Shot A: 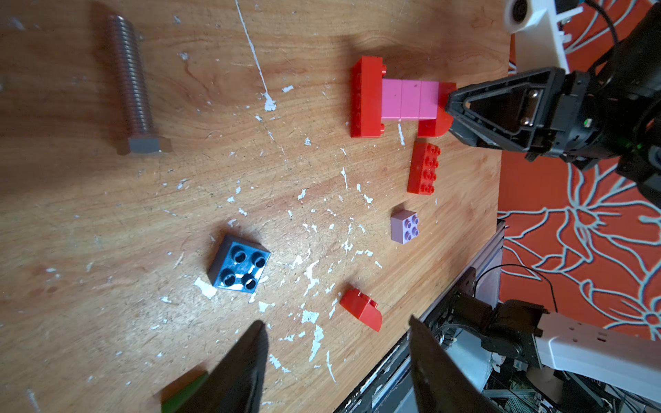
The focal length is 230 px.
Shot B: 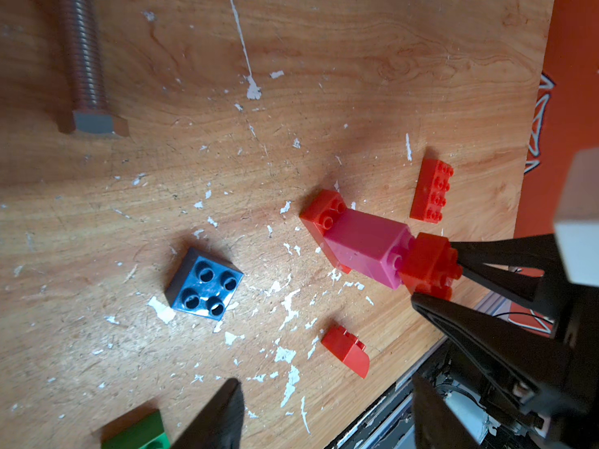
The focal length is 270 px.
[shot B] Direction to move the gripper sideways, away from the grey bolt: right.
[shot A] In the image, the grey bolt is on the left.
